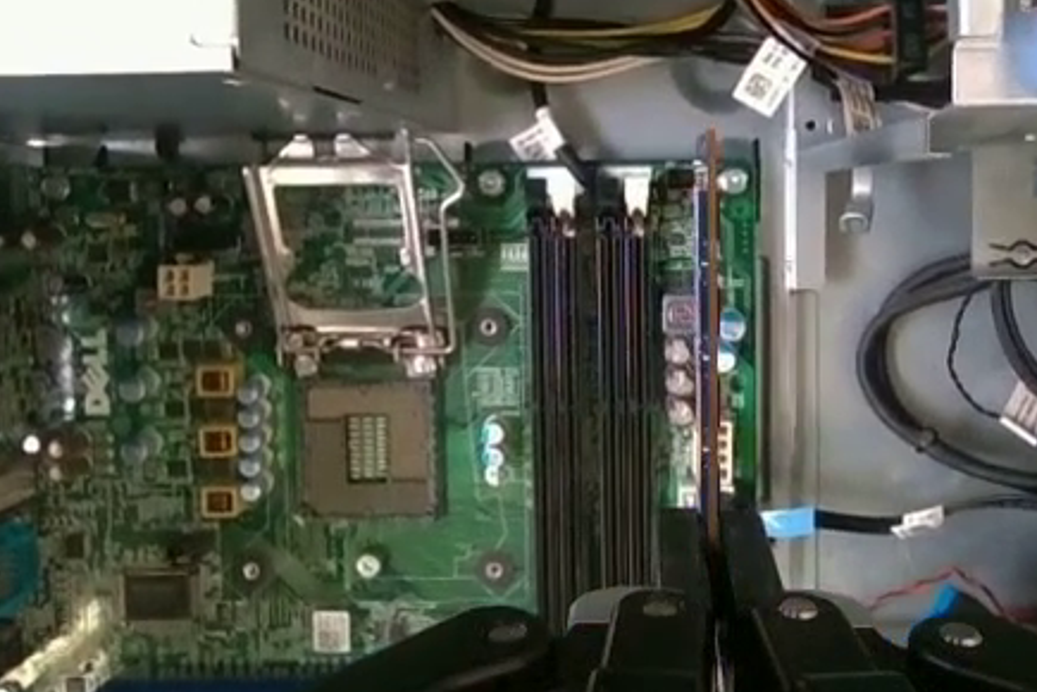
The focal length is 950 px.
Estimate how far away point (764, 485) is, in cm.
29.6
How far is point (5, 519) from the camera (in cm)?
28.2
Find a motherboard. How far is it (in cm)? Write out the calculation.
Position in the image: (270, 497)
Endpoints: (36, 484), (755, 477)
Apparent span = √((755 − 36)² + (484 − 477)²) = 719 px
Actual span ≈ 22.1 cm
Depth = focal length × actual span ÷ apparent span = 950 × 22.1 ÷ 719 = 29.2 cm
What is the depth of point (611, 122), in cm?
28.9
